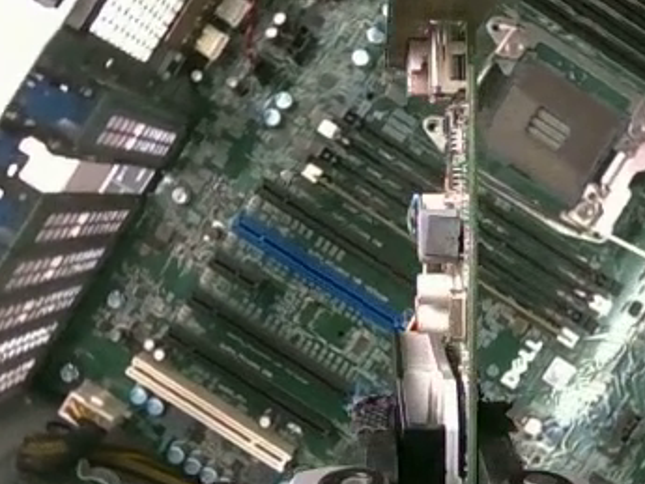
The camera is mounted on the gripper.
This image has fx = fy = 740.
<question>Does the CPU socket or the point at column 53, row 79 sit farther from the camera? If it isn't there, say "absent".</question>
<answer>The CPU socket.</answer>
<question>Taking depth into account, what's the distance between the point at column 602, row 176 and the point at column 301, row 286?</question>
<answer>15.0 cm.</answer>
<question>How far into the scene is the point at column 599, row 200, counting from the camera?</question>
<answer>33.1 cm.</answer>
